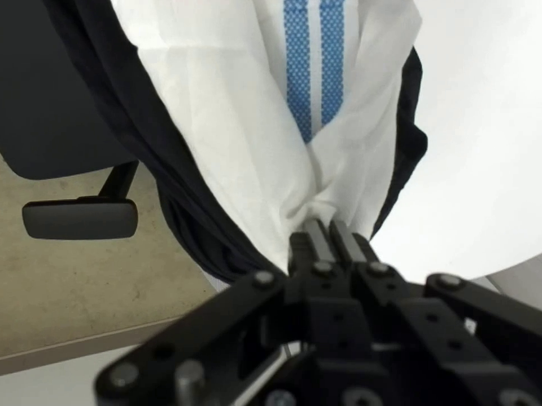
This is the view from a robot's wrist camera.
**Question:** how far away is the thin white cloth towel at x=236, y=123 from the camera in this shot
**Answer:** 17.5 cm or so.

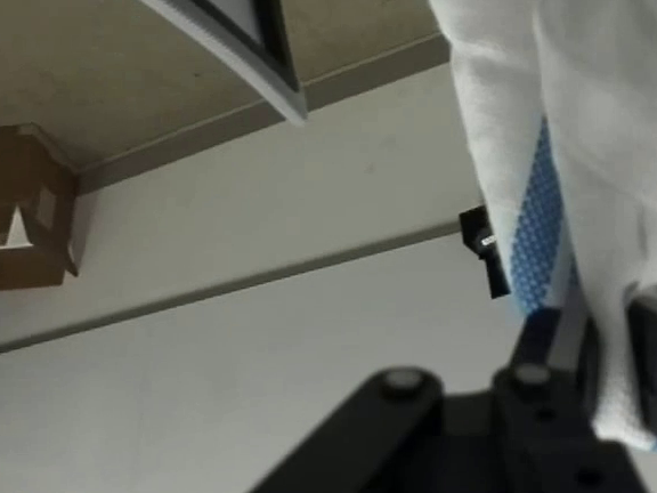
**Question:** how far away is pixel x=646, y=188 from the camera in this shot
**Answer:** 14.4 cm or so.

